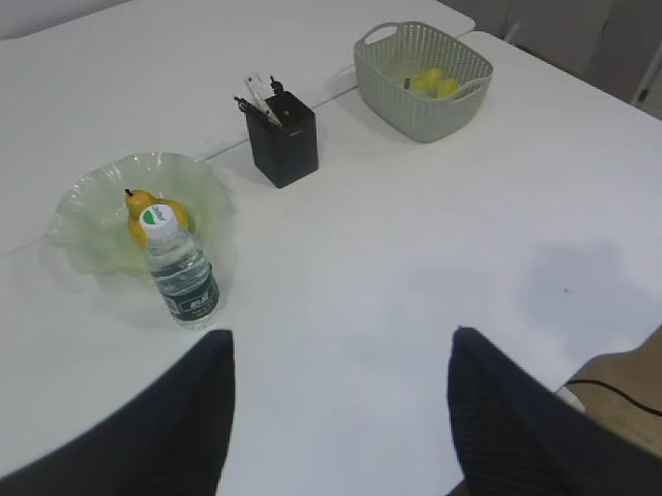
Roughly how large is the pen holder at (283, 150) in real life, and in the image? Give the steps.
True span ≈ 12.5 cm
Edge pixels: (276, 95), (292, 181)
Span in pixels = √((292 - 276)² + (181 - 95)²) = 87 px
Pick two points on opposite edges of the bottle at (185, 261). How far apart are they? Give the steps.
True span ≈ 5.6 cm
Edge pixels: (153, 278), (204, 253)
Span in pixels = √((204 - 153)² + (278 - 253)²) = 57 px
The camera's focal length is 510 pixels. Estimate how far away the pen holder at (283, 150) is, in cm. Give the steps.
Depth = focal length · true span / span in pixels = 510 · 12.5 / 87 = 73.3 cm
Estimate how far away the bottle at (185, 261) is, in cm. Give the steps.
Depth = focal length · true span / span in pixels = 510 · 5.6 / 57 = 50.1 cm
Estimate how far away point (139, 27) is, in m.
1.060
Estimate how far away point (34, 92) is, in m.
0.923
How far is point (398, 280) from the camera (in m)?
0.634
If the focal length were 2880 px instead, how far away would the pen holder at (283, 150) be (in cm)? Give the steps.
Depth = focal length · true span / span in pixels = 2880 · 12.5 / 87 = 413.8 cm
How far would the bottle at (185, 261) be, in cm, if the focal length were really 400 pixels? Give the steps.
Depth = focal length · true span / span in pixels = 400 · 5.6 / 57 = 39.3 cm
